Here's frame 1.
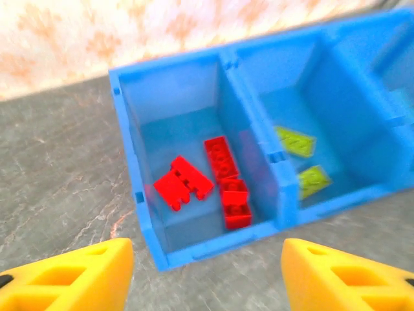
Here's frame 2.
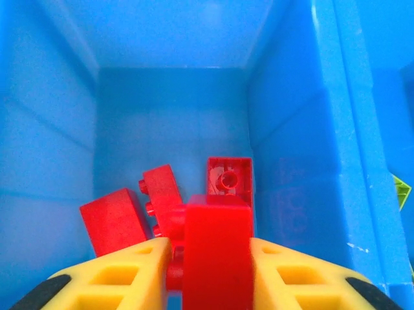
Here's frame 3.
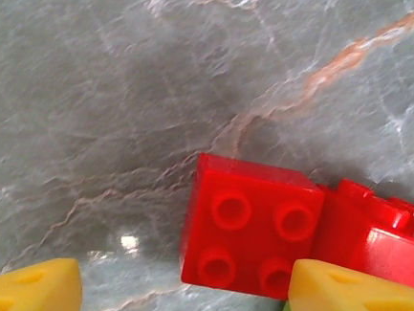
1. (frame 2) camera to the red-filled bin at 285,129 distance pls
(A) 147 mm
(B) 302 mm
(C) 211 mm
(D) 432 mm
(A) 147 mm
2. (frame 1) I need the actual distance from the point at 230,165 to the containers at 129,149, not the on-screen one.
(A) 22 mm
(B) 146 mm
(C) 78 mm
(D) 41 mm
(B) 146 mm
